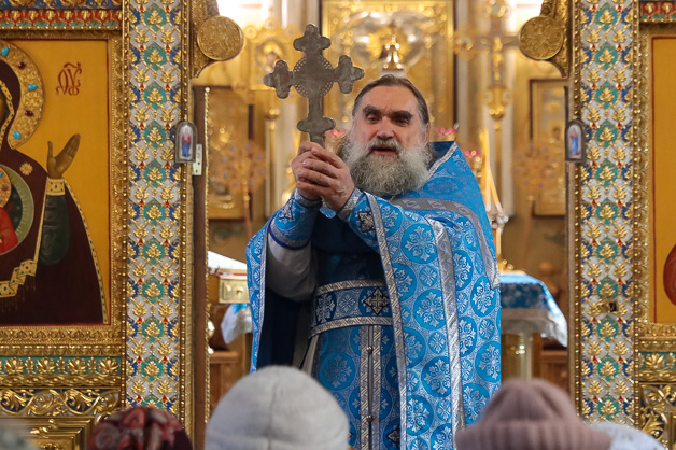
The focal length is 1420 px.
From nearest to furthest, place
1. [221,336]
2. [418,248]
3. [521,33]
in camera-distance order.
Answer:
[418,248] < [521,33] < [221,336]

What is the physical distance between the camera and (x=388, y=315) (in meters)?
5.65

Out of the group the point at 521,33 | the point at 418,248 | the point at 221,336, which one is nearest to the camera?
the point at 418,248

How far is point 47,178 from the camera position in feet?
26.3

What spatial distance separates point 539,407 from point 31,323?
5.82m

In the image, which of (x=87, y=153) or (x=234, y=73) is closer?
(x=87, y=153)

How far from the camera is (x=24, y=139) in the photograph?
802cm

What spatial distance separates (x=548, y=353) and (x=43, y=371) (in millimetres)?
4747

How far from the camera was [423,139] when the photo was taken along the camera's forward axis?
19.4ft

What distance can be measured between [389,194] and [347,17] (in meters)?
8.47

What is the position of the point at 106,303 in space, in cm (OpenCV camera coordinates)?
(-129, 43, 796)

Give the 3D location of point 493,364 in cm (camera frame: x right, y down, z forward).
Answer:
(64, 57, 586)

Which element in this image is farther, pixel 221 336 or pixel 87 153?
pixel 221 336

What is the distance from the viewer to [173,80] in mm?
7902

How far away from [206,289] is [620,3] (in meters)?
2.80

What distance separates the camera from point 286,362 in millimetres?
5775

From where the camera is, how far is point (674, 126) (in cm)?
783

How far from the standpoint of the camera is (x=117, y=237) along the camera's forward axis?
7.95 metres

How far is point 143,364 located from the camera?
7865 mm

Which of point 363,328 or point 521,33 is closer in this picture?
point 363,328

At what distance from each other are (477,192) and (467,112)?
819 cm

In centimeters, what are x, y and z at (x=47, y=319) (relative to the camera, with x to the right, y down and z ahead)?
(-161, 52, 796)

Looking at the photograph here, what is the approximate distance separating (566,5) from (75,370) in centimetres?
339
